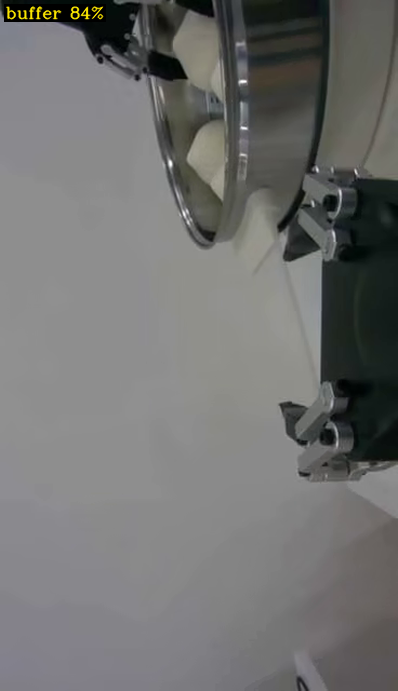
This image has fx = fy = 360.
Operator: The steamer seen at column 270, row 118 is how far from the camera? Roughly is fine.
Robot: about 25cm
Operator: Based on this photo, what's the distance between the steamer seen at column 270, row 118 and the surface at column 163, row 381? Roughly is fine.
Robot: about 47cm
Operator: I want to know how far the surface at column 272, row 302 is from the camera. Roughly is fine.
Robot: about 69cm
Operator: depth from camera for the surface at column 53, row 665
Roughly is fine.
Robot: about 59cm
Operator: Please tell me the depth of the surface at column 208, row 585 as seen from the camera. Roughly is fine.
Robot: about 64cm
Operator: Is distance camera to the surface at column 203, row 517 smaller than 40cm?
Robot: no
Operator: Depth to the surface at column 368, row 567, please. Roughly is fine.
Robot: about 71cm
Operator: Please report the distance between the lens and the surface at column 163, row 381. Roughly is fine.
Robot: about 64cm
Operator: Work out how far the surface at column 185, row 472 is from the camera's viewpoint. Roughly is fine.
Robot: about 64cm
